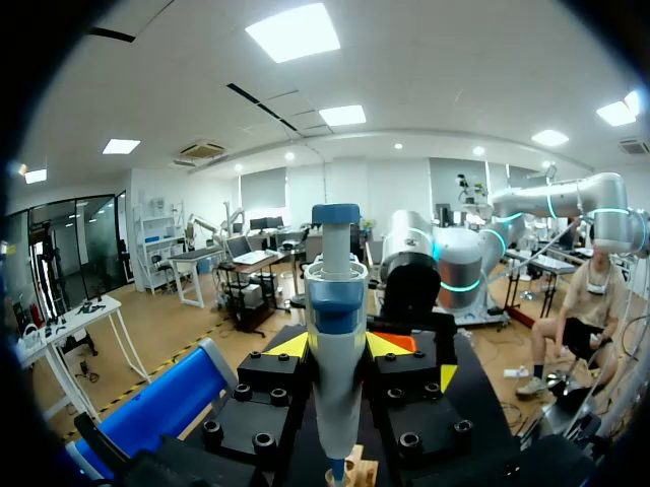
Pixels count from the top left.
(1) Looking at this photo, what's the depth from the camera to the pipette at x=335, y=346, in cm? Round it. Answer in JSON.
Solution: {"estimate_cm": 8}
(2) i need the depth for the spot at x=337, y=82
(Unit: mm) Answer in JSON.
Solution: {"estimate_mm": 1795}
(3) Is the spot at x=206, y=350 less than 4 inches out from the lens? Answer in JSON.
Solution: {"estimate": false}
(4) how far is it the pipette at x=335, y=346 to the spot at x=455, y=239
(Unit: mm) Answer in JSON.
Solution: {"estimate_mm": 363}
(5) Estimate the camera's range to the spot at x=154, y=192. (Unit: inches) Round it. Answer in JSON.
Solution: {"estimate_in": 129}
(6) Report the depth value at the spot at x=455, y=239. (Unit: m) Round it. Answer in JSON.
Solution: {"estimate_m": 0.36}
